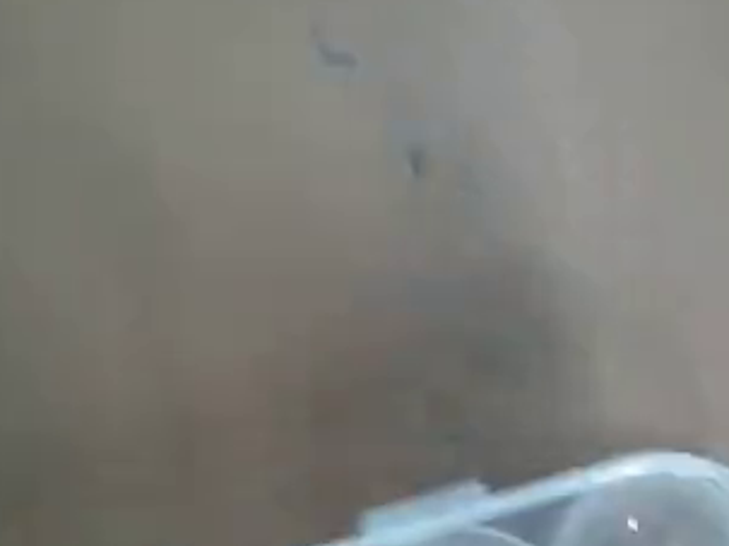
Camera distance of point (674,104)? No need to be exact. 239 millimetres
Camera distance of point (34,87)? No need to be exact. 263 millimetres
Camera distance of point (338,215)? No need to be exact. 251 millimetres
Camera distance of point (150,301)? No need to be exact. 258 millimetres
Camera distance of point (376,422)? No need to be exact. 249 millimetres
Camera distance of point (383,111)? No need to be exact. 250 millimetres
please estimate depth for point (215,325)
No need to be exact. 255 millimetres
